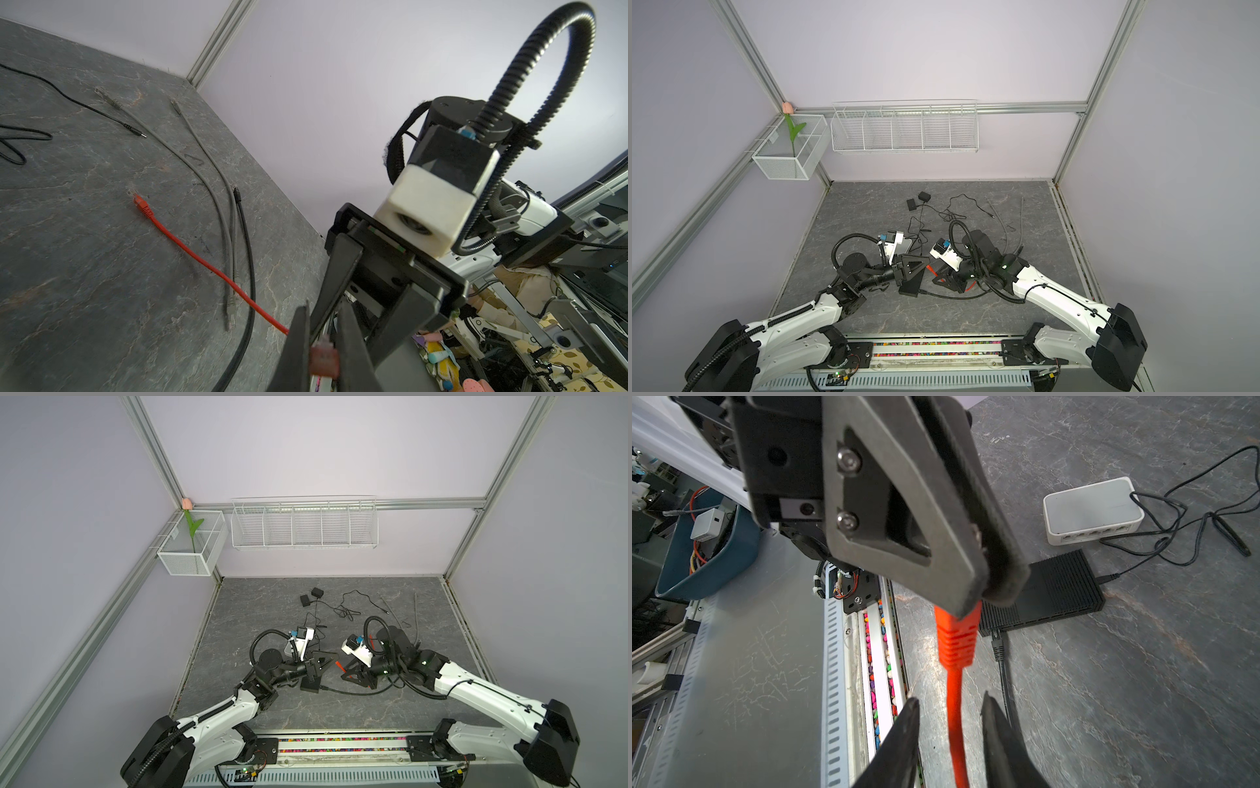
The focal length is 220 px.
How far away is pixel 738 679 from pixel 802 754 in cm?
22.4

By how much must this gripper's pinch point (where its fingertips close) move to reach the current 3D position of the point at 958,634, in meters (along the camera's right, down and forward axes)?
(0.004, -0.035, -0.024)

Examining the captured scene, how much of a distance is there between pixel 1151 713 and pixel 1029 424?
1.507 ft

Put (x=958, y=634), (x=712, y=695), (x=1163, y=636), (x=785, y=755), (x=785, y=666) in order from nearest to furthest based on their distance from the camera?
(x=958, y=634) → (x=1163, y=636) → (x=785, y=755) → (x=785, y=666) → (x=712, y=695)

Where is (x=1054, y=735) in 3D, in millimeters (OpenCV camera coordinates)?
(105, 142, 221)

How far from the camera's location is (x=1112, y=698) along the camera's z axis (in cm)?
21.7

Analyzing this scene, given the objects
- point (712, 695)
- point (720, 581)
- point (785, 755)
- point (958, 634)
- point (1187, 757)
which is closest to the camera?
point (958, 634)

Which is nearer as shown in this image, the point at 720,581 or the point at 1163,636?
the point at 1163,636

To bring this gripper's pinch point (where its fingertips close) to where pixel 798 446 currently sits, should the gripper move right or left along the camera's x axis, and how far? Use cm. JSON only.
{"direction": "left", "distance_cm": 5.4}

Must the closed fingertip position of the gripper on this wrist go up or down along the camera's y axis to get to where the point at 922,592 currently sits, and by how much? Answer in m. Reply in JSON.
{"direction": "up", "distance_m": 0.048}

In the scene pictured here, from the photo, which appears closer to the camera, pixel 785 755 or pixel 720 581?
pixel 785 755

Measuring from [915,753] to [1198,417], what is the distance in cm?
50.9

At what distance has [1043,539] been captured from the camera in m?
0.31

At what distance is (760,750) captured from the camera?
0.33 metres

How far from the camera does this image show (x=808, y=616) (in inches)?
16.38

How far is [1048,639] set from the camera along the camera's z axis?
10.22 inches

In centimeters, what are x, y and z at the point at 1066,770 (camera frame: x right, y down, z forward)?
(11.0, 16.4, 20.7)

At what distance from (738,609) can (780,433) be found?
2.014 feet

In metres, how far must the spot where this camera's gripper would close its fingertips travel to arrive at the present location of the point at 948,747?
0.20

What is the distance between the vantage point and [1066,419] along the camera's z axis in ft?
1.30

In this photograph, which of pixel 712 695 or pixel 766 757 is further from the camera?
pixel 712 695

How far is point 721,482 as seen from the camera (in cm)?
25.9

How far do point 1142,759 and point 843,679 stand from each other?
358 millimetres

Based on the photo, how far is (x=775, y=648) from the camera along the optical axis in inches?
16.24

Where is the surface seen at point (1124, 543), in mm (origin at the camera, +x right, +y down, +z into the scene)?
(217, -47, 274)

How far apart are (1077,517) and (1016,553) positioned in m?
0.28

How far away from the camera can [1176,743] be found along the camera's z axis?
0.19 metres
